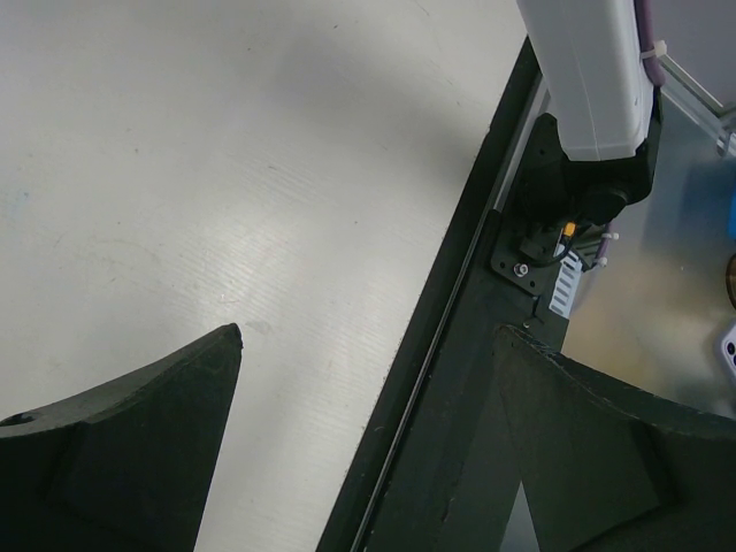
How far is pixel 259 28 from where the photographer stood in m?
0.383

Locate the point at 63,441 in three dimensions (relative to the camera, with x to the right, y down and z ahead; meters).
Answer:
(-0.045, 0.023, 0.065)

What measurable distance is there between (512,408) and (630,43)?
25.3 centimetres

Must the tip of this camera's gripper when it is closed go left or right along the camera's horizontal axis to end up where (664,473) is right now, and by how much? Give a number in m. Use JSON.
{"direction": "right", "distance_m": 0.042}

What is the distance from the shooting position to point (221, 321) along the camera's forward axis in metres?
0.343

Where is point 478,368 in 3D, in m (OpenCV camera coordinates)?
(0.101, 0.080, 0.422)

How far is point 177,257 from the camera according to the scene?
13.24 inches

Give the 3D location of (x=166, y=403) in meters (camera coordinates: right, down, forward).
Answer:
(-0.044, 0.026, 0.096)

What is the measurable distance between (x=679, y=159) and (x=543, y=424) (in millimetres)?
626

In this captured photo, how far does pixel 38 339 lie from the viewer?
0.296 metres

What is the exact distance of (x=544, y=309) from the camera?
45.7cm

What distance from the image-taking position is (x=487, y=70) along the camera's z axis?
0.477m

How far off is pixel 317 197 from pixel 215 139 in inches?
3.65

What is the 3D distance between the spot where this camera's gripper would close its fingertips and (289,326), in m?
0.223

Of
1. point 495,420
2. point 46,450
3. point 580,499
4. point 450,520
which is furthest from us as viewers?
point 495,420

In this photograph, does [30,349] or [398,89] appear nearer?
[30,349]

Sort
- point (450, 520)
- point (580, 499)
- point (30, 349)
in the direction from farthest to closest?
1. point (450, 520)
2. point (30, 349)
3. point (580, 499)

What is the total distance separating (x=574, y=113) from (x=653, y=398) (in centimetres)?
27.2

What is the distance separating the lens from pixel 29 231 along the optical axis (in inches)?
11.87

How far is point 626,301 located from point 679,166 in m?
0.213

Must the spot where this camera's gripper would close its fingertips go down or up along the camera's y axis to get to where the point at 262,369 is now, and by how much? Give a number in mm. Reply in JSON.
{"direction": "down", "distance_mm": 50}

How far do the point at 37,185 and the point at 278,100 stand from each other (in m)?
0.191

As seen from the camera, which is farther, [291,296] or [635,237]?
[635,237]

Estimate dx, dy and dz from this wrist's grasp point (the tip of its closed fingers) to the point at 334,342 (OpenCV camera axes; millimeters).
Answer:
(-29, 32, 226)

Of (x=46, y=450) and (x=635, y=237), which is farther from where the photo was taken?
(x=635, y=237)

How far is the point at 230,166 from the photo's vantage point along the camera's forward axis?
360 mm

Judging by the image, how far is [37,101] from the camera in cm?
31.3
